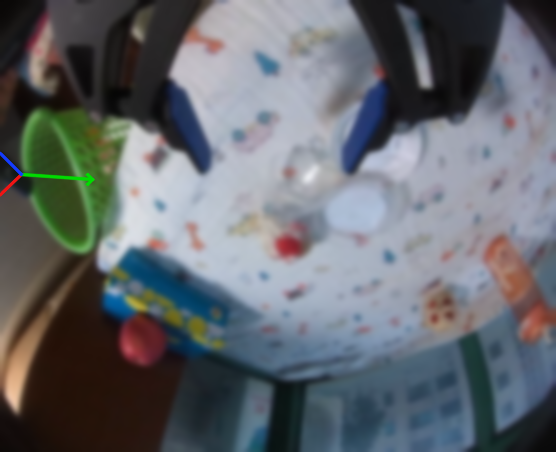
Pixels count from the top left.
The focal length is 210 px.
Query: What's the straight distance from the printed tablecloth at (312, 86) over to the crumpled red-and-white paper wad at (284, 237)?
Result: 0.15 m
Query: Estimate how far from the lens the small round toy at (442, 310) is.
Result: 0.28 m
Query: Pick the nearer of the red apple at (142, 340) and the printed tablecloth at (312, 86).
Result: the printed tablecloth
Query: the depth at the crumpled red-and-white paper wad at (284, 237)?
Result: 0.22 m
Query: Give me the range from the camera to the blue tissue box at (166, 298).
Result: 0.30 m
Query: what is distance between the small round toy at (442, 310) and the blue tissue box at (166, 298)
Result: 0.47 m
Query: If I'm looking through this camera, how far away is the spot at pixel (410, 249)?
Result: 0.27 m
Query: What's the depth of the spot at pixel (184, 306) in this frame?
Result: 0.31 m
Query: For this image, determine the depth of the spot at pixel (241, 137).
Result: 0.20 m
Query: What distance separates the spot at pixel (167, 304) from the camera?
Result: 0.29 m
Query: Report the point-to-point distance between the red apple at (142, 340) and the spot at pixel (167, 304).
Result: 0.07 m
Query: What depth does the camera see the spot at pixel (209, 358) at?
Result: 0.56 m
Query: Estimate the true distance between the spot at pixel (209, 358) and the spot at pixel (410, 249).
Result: 0.64 m
